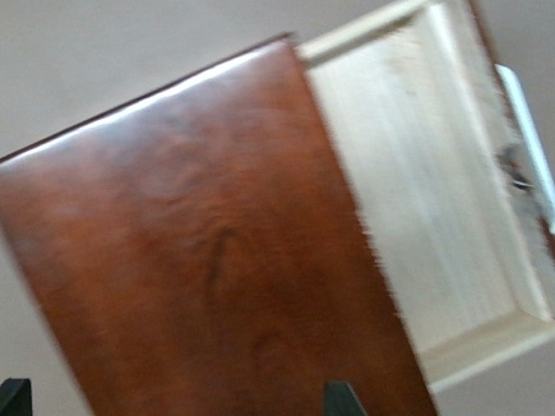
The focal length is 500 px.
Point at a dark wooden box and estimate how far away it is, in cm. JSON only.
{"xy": [207, 277], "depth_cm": 37.6}
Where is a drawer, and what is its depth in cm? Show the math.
Position in the image: (436, 200)
Endpoints: (385, 5), (517, 354)
Apparent span = √((517 - 385)² + (354 - 5)²) = 373 px
Physical span ≈ 33.1 cm
Depth = focal length · physical span / apparent span = 500 · 33.1 / 373 = 44.4 cm
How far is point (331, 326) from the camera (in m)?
0.383
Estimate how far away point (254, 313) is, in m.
0.381
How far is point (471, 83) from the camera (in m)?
0.408
